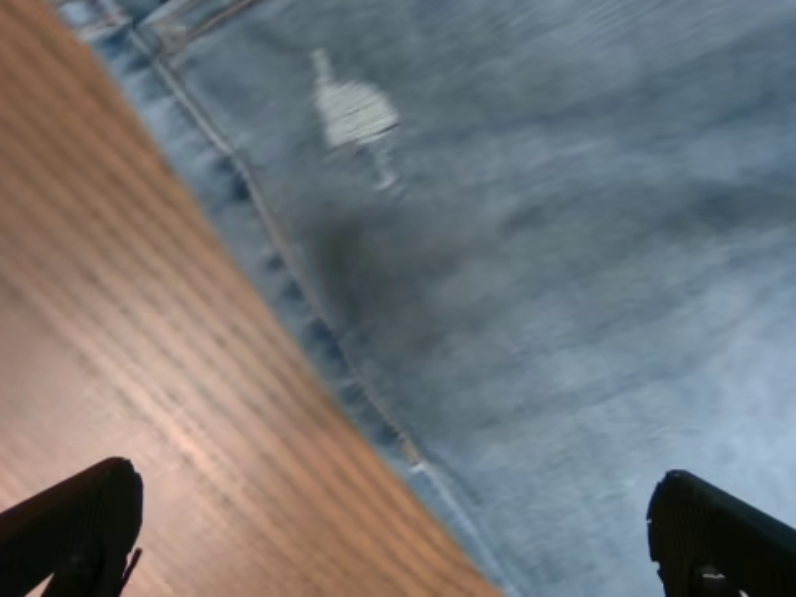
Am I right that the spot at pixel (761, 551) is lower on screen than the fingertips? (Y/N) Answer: Y
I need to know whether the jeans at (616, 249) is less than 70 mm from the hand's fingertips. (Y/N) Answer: N
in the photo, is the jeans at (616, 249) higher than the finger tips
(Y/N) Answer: Y
